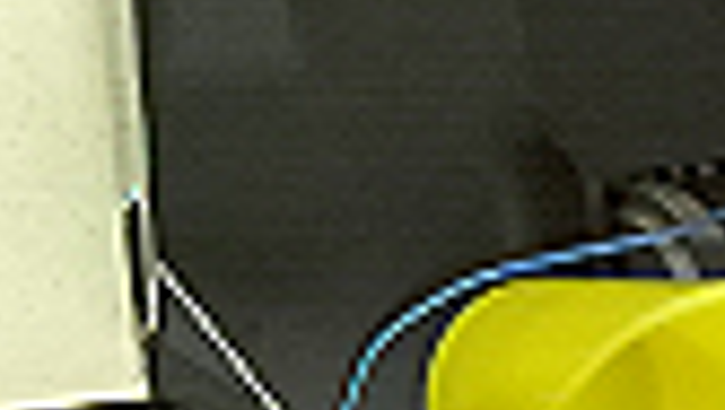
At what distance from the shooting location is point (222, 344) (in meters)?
0.401

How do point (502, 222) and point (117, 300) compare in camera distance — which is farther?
point (117, 300)

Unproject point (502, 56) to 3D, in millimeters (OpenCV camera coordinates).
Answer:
(80, -86, 454)

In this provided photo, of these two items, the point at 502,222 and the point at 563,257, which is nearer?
the point at 563,257

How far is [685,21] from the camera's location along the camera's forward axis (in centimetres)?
52.5

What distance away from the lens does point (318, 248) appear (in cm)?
42.2

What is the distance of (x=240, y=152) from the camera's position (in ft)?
1.393

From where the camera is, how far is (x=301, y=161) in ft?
1.407

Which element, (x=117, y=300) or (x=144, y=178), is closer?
(x=144, y=178)

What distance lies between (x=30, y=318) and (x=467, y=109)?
1.456ft

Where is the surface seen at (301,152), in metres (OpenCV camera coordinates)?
(-0.034, -0.029, 0.429)

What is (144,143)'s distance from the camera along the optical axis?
42.0cm

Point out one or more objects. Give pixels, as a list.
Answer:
- small yellow bowl (703, 396)

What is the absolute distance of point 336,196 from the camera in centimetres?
42.8

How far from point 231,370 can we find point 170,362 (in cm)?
3.5

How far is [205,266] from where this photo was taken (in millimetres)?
411

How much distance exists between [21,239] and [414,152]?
0.414 meters

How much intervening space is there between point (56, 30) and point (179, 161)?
35.7cm
